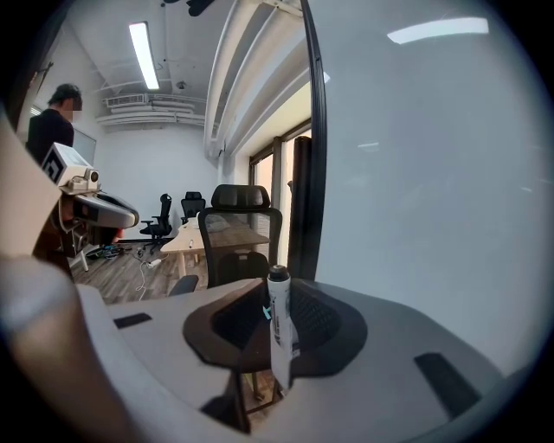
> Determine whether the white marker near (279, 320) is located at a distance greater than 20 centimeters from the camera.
no
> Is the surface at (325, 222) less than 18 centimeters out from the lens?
yes
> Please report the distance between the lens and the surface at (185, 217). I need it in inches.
89.6 inches
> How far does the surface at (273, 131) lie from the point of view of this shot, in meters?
1.269 meters
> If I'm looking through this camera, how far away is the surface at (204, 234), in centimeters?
72.6 centimeters
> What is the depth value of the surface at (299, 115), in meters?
0.955 meters
